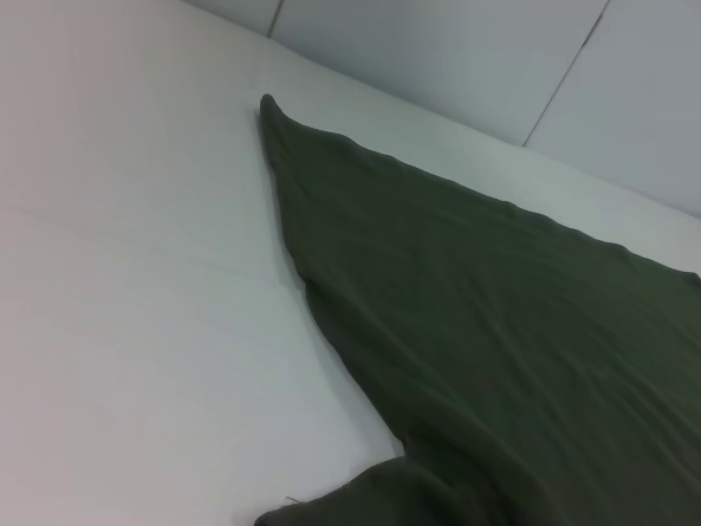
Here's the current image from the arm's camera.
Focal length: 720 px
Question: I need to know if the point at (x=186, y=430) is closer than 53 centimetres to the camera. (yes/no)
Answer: Yes.

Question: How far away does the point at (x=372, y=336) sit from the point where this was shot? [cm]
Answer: 36.0 centimetres.

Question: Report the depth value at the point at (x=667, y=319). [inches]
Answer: 24.2 inches.

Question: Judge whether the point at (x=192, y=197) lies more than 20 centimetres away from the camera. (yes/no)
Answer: Yes.

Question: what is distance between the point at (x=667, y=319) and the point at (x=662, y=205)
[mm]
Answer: 548 millimetres.

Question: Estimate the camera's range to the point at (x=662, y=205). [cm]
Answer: 110.5 centimetres.

